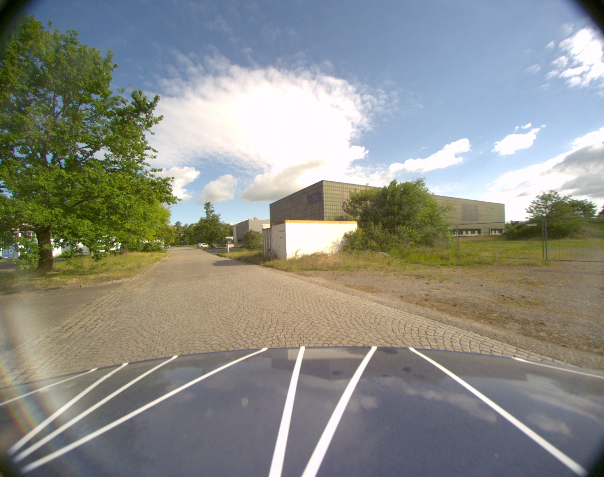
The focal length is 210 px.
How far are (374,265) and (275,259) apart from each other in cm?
684

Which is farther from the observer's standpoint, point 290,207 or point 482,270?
point 290,207

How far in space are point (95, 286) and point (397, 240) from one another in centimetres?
1769

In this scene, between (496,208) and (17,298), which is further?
(496,208)

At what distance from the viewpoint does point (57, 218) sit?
738cm

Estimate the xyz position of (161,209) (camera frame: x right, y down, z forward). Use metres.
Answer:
(-17.93, -4.04, 26.91)

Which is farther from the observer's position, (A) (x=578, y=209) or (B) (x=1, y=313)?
(A) (x=578, y=209)

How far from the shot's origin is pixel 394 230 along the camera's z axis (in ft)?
59.6

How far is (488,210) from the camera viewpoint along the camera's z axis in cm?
5869

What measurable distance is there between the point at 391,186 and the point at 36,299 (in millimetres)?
22013

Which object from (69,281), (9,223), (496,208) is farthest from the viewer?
(496,208)

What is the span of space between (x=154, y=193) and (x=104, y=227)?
9.85ft

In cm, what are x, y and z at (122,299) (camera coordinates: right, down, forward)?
(-585, 191, 688)

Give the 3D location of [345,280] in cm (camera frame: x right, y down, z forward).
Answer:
(164, 153, 827)

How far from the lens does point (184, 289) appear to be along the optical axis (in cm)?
799

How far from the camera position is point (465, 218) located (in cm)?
5253

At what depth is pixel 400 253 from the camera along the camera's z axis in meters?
14.9

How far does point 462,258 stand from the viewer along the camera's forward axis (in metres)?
12.2

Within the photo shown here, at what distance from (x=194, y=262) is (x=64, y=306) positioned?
1336cm

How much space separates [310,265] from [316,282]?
10.2 ft

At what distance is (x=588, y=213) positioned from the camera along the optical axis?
4769 centimetres

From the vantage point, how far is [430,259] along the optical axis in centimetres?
1183

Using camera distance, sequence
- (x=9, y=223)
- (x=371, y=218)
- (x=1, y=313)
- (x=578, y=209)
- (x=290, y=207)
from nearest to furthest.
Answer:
1. (x=1, y=313)
2. (x=9, y=223)
3. (x=371, y=218)
4. (x=290, y=207)
5. (x=578, y=209)
